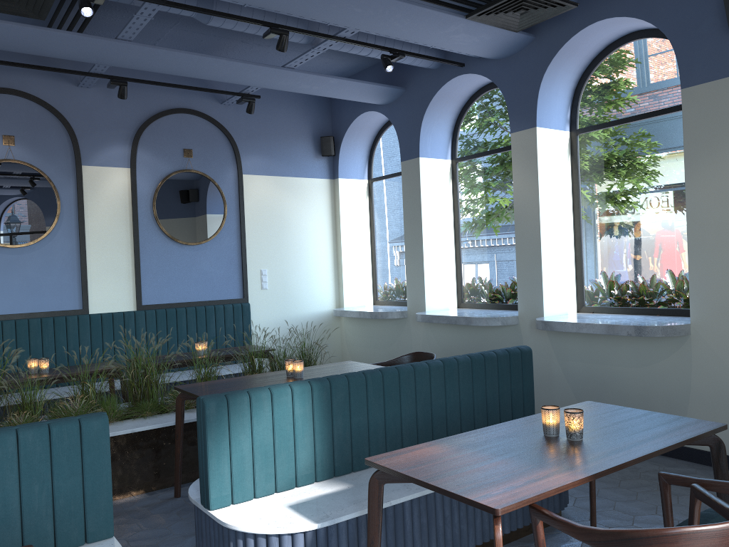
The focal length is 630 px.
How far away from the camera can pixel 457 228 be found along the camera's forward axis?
712cm

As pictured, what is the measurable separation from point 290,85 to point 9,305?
349 cm

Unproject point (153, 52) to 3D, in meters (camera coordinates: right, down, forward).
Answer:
(-1.82, -1.90, 5.44)

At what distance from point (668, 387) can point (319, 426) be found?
115 inches

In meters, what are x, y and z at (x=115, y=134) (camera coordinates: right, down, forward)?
(-2.64, -1.48, 6.69)

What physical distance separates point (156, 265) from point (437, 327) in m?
3.14

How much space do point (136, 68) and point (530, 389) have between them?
4.36 meters

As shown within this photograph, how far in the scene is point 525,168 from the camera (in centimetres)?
569

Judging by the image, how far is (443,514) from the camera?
3.06 m

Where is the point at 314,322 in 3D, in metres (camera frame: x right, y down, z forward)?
(-0.64, 0.62, 8.06)

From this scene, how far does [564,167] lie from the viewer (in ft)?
19.0

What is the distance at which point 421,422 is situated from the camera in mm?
3507

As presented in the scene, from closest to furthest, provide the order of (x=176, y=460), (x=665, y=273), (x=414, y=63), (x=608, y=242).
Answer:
(x=176, y=460) < (x=665, y=273) < (x=608, y=242) < (x=414, y=63)

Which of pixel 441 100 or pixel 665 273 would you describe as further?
pixel 441 100

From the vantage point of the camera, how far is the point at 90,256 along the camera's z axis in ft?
21.4

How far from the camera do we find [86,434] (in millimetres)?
2504

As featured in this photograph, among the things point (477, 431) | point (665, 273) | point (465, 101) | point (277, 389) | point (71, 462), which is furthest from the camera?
point (465, 101)

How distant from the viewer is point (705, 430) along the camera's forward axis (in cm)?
265

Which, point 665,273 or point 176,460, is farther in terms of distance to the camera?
point 665,273

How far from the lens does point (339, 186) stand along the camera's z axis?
8197 mm

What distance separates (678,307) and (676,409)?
895 millimetres

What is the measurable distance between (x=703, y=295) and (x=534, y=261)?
150 cm

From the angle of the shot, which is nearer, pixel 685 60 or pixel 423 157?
pixel 685 60
